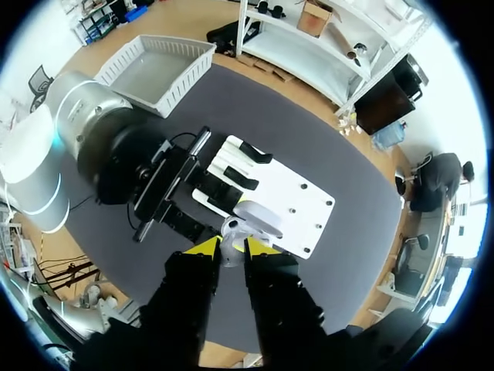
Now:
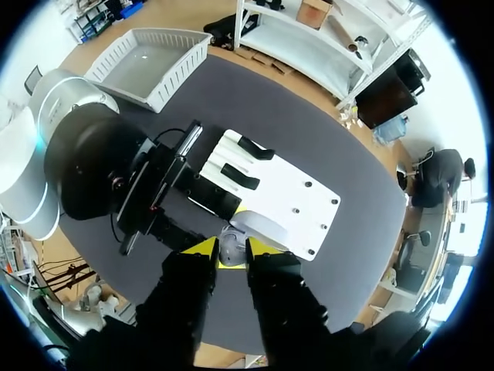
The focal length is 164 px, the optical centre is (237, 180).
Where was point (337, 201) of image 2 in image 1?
[332, 202]
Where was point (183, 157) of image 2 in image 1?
[194, 156]
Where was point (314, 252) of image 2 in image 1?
[310, 250]
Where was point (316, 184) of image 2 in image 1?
[312, 186]
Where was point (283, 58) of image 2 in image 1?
[284, 65]
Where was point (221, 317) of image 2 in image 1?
[221, 313]
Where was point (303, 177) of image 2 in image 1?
[299, 179]
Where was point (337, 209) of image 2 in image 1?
[332, 210]
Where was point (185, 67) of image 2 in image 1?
[191, 76]
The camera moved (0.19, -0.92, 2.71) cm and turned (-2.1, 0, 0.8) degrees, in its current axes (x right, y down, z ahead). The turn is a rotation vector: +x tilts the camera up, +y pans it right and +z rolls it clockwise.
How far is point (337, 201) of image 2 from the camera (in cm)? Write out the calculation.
Same point in image 1: (332, 202)
Lens distortion: too large to triangulate
Estimated depth ≈ 31.2 cm
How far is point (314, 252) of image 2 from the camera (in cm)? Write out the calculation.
Same point in image 1: (310, 250)
Lens distortion: too large to triangulate
Estimated depth ≈ 29.3 cm
